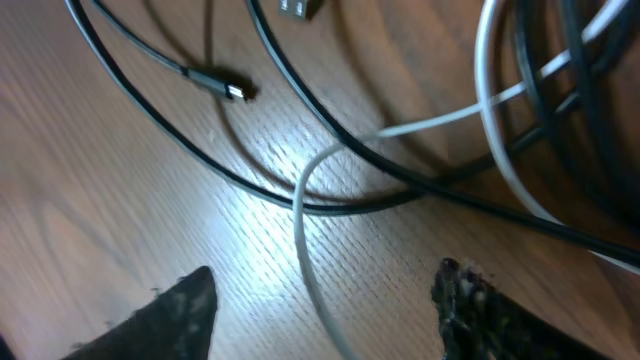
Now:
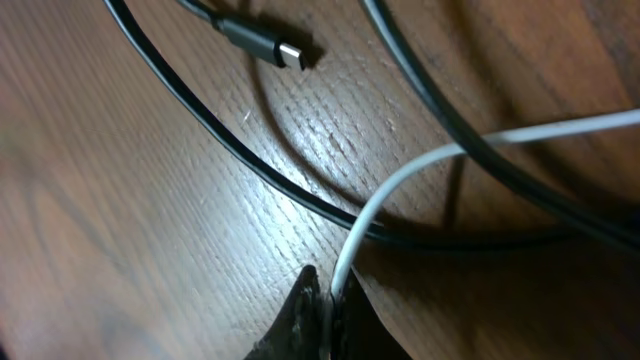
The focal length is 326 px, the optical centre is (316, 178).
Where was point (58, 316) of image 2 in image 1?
[67, 313]
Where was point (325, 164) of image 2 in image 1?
[268, 165]
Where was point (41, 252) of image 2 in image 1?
[50, 259]
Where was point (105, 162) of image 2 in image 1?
[105, 178]
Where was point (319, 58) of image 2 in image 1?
[256, 94]
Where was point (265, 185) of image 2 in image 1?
[228, 183]
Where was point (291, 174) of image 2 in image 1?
[245, 174]
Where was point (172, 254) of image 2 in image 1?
[163, 245]
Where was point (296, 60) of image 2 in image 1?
[240, 97]
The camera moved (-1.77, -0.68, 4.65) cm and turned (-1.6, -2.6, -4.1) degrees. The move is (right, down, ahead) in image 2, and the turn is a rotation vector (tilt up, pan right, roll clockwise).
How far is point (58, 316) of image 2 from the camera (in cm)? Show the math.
In image 1: (67, 313)
Lens distortion: small
Without the rotation = (67, 313) rotated by (1.6, 2.6, 4.1) degrees = (84, 281)
Disparity in y = 281 − 316 = -35 px
Pixels from centre = 281 − 178 = 103 px
Depth = (focal length × move down − pixels from centre × move ahead) / disparity = (326 × (-0.68) − 103 × 4.65) / (-35) = (-221.68 − 478.95) / (-35) = -700.63 / (-35) = 20.0 cm
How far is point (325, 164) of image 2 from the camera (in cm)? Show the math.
In image 1: (268, 165)
Lens distortion: small
Without the rotation = (268, 165) rotated by (1.6, 2.6, 4.1) degrees = (284, 153)
Disparity in x = 284 − 325 = -41 px
Pixels from centre = 284 − 316 = -32 px
Depth = (focal length × move right − pixels from centre × move ahead) / disparity = (326 × (-1.77) − (-32) × 4.65) / (-41) = (-577.02 − (-148.8)) / (-41) = -428.22 / (-41) = 10.4 cm
